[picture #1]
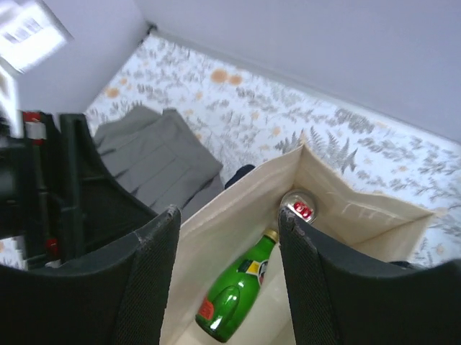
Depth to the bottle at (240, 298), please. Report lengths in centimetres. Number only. 41.8
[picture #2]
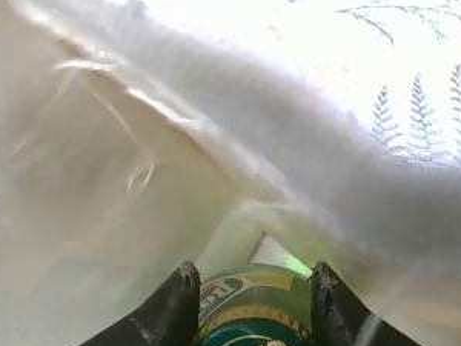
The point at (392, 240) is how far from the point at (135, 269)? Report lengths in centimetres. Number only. 12.9
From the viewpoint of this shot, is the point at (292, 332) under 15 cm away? yes
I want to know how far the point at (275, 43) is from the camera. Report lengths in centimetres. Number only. 32.0
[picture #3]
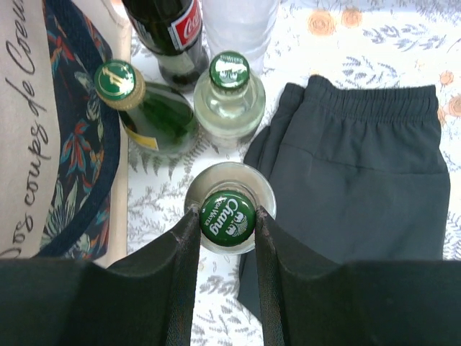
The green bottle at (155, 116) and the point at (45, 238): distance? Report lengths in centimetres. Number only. 11.4
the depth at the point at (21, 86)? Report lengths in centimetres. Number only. 16.2
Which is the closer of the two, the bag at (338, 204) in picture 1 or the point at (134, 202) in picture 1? point at (134, 202) in picture 1
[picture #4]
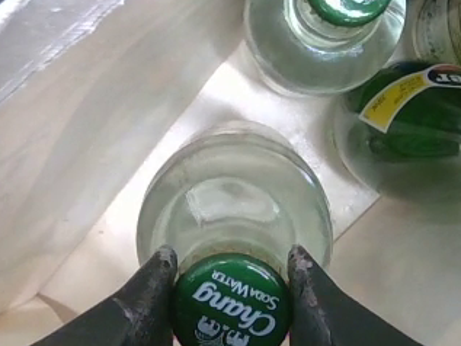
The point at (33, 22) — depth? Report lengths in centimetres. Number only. 9.3
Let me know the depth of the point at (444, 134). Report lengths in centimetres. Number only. 19.7
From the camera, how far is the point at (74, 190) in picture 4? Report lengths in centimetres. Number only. 28.6
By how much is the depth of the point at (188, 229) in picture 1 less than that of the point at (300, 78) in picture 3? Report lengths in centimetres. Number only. 7.9
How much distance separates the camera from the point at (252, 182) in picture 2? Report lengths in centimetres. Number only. 31.1
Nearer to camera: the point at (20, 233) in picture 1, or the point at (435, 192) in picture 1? point at (20, 233) in picture 1
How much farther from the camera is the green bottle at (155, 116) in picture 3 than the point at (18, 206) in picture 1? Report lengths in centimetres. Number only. 6.0
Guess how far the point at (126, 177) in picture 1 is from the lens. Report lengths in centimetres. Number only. 53.3
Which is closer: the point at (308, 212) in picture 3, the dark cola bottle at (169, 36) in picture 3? dark cola bottle at (169, 36) in picture 3
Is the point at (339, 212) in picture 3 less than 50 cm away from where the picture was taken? yes
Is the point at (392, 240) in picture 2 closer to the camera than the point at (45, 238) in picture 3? no
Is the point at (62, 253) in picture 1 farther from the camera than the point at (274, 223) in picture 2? no
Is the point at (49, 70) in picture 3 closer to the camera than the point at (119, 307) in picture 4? no
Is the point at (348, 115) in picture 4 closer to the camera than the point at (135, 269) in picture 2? yes
